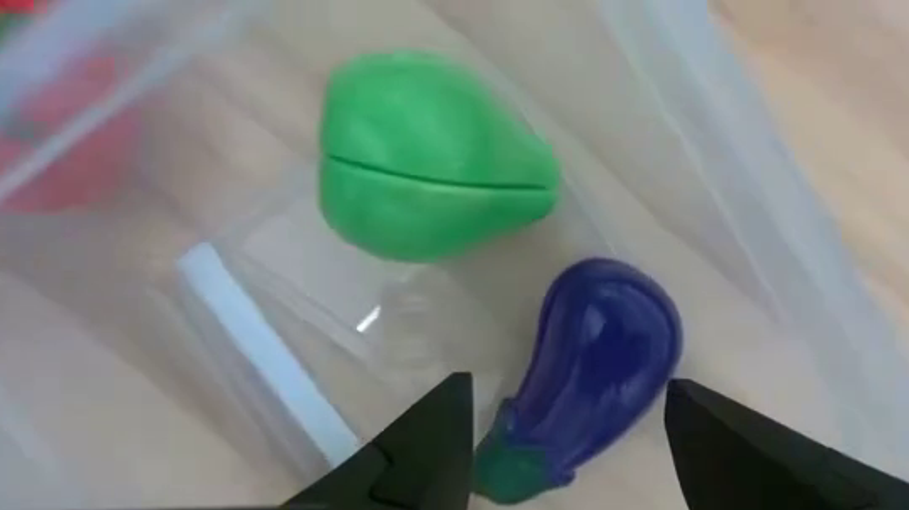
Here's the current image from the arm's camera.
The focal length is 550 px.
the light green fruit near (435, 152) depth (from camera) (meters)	0.122
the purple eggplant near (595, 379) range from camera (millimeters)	134
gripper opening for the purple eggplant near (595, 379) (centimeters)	3.1
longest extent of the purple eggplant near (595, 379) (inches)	2.6
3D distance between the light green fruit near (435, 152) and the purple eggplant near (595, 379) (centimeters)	6.5
